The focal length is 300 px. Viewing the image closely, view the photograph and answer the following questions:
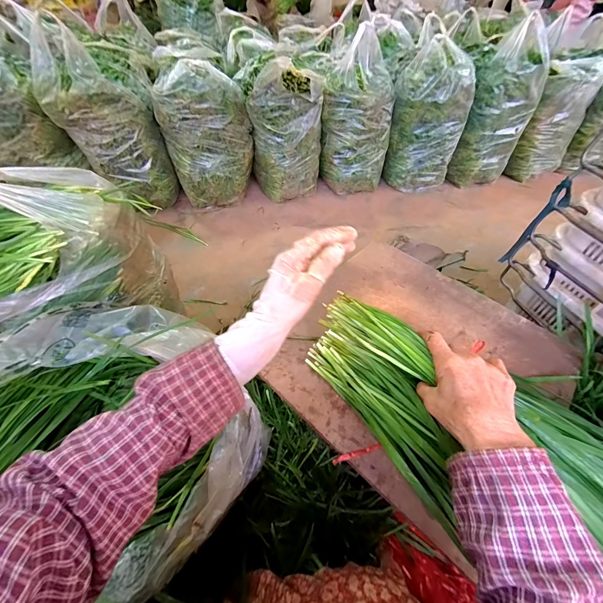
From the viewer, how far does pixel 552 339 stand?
1.717ft

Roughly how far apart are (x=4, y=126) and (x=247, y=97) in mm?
848

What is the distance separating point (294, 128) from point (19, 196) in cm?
98.4

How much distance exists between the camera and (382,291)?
1.913ft

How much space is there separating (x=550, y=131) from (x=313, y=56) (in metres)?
1.194

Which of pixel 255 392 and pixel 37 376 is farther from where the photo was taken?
pixel 255 392

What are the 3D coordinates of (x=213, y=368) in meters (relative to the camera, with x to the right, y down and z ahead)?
(-0.082, 0.063, 0.276)

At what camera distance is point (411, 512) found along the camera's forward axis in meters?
0.349

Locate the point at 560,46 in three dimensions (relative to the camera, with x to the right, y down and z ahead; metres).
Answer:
(1.366, -1.345, 1.556)

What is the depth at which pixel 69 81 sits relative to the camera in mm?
989

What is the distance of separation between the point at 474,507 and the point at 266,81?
1.292m

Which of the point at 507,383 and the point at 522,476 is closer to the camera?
the point at 522,476

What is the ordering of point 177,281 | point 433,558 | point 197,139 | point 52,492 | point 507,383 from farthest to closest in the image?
point 197,139 → point 177,281 → point 433,558 → point 507,383 → point 52,492

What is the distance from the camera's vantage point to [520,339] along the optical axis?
52.0cm

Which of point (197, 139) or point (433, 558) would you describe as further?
point (197, 139)

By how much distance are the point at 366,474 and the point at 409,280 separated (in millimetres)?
379

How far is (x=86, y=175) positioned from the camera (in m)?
0.604

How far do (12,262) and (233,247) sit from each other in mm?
756

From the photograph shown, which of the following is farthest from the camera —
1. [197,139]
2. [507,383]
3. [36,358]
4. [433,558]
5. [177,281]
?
[197,139]

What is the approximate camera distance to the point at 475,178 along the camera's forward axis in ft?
4.980

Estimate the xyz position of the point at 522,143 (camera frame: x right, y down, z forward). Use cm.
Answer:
(111.5, -79.7, 149.0)

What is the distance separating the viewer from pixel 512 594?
21.1 cm

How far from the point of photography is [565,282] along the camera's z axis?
0.624 metres
